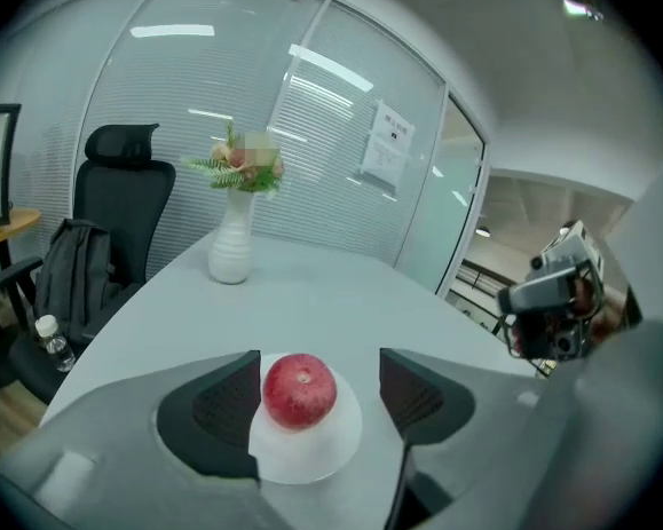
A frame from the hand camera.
Estimate the camera's range to the apple located at column 299, row 392.
1) 57 millimetres 2) 85 millimetres 3) 128 millimetres 4) 191 millimetres
3

Which one is more distant from the lens: the spot at column 362, row 238 or the spot at column 302, row 366?
1) the spot at column 362, row 238 2) the spot at column 302, row 366
1

Give me the difference in range between the spot at column 242, row 223 and the spot at column 345, row 368, the first being farther.
1) 68 millimetres 2) 136 millimetres 3) 96 millimetres
3

Depth estimate for the spot at column 408, row 168, please.
1) 2142 millimetres 2) 1097 millimetres 3) 4185 millimetres 4) 562 millimetres
2

